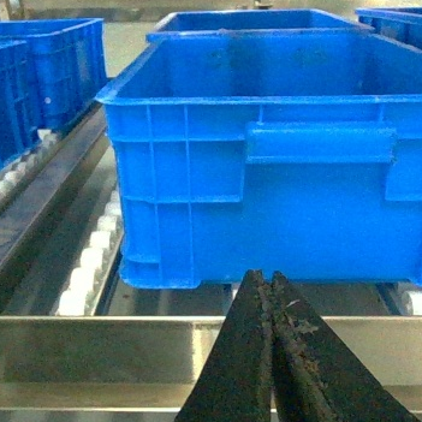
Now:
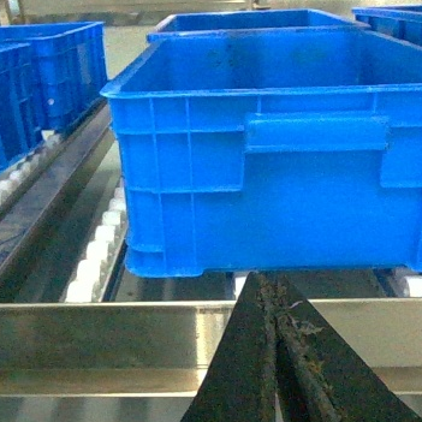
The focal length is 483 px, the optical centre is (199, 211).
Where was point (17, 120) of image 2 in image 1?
[12, 120]
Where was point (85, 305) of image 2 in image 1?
[77, 319]
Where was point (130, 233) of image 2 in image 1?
[125, 243]
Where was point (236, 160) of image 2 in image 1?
[235, 170]
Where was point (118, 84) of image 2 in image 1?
[114, 89]
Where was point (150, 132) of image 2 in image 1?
[147, 140]
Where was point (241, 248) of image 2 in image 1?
[239, 260]
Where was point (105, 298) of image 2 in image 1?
[98, 310]
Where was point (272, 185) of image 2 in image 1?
[273, 196]
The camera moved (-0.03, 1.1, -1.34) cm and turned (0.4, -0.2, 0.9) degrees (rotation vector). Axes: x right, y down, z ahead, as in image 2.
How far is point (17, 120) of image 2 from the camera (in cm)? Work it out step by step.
Same point in image 1: (12, 120)
Lens distortion: small
Without the rotation = (12, 120) rotated by (-0.4, 0.2, -0.9) degrees = (13, 127)
Parallax in y = 127 − 120 = 7 px, too small to triangulate
Depth ≈ 72.1 cm
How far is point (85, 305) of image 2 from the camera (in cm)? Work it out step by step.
Same point in image 1: (77, 319)
Lens distortion: small
Without the rotation = (77, 319) rotated by (-0.4, 0.2, -0.9) degrees = (80, 324)
Parallax in y = 324 − 305 = 19 px
Pixels from centre = 324 − 211 = 113 px
Depth = (focal length × move down − pixels from centre × move ahead) ÷ parallax = (483 × 1.1 − 113 × (-1.34)) ÷ 19 = (531.3 − (-151.42)) ÷ 19 = 682.72 ÷ 19 = 35.9 cm
